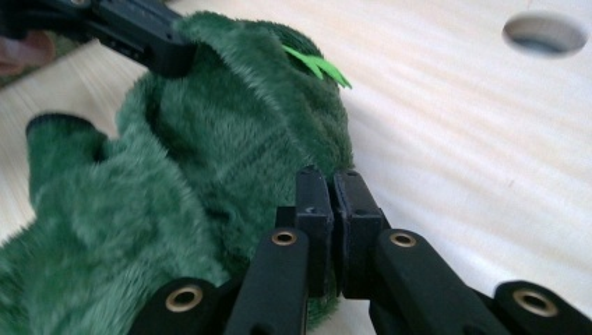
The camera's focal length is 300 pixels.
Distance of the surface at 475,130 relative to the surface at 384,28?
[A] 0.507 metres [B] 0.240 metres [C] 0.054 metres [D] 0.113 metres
D
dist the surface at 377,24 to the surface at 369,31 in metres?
0.011 metres
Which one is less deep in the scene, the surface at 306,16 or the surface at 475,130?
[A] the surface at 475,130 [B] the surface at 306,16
A
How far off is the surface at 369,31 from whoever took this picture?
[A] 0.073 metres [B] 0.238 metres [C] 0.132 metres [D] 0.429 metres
B
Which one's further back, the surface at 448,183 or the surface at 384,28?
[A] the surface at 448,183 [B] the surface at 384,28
B
